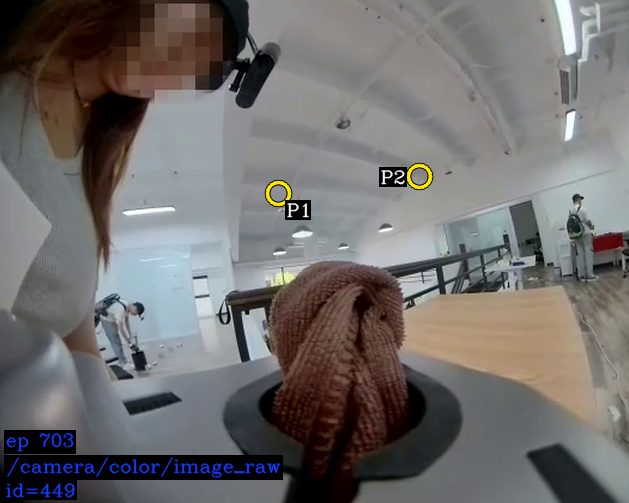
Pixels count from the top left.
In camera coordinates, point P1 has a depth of 5.06 m.
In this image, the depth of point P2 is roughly 4.79 m.
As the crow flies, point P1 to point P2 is 4.32 m.
